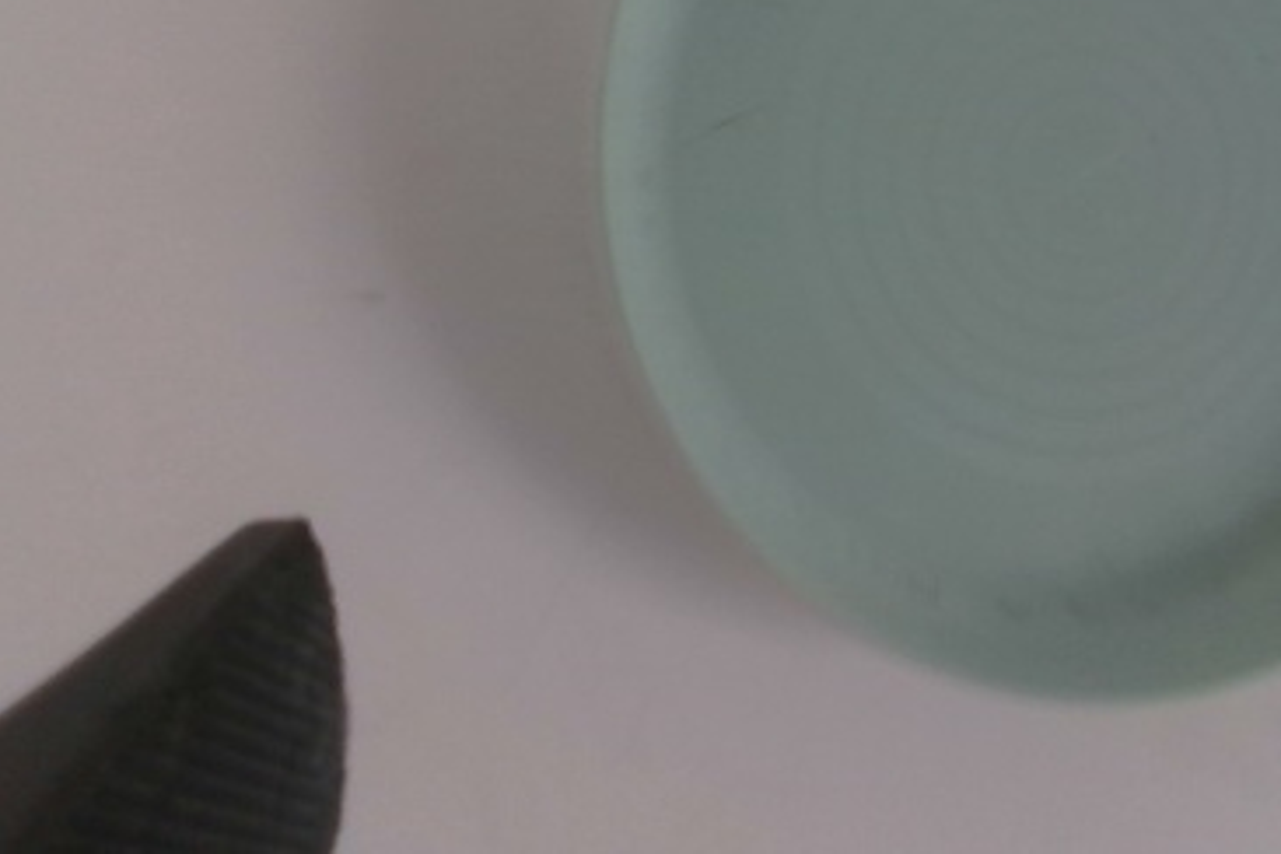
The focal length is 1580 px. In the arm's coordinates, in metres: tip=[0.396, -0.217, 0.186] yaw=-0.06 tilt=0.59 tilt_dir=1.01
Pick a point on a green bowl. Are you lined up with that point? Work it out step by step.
Green bowl: at (1093, 106)
Where the gripper would land: (540, 525)
Error right in the image ≈ 0.104 m
Error up in the image ≈ 0.072 m
Image right, in the arm's axes = (cos(yaw), sin(yaw)) = (cos(-0.06), sin(-0.06)) = (0.998, -0.060)
Image up, in the arm's axes = (-sin(yaw), cos(yaw)) = (0.060, 0.998)
Move = error right × image right + error up × image up = 0.104 × (0.998, -0.060) + 0.072 × (0.060, 0.998) = (0.108, 0.066) m
Target = tip + move = (0.396, -0.217) + (0.108, 0.066) = (0.504, -0.151) m
Distance to move = √(0.108² + 0.066²) = 0.127 m
Lined up (within 0.02 m)? 0.127 ≥ 0.02, so no
